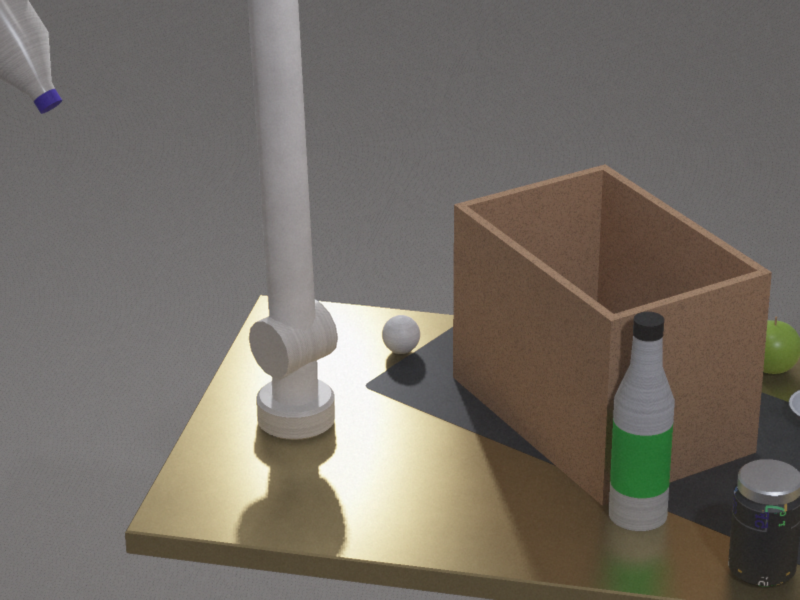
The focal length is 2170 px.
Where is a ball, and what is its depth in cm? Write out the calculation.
Position in the image: (400, 334)
Edges: (401, 315), (401, 353)
Size in the image = 353 - 315 = 38 px
True size ≈ 4.4 cm
Depth = focal length · true size / size in the image = 2170 · 4.4 / 38 = 251.3 cm
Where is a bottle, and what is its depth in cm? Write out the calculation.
Position in the image: (642, 432)
Edges: (613, 419), (672, 422)
Size in the image = √((672 - 613)² + (422 - 419)²) = 59 px
True size ≈ 5.8 cm
Depth = focal length · true size / size in the image = 2170 · 5.8 / 59 = 213.3 cm
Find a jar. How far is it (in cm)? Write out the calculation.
Position in the image: (765, 523)
Edges: (760, 586), (771, 460)
Size in the image = √((771 - 760)² + (586 - 460)²) = 126 px
True size ≈ 12.3 cm
Depth = focal length · true size / size in the image = 2170 · 12.3 / 126 = 211.8 cm
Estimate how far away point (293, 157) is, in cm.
222.5
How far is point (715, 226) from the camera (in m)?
4.70
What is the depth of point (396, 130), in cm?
514.8
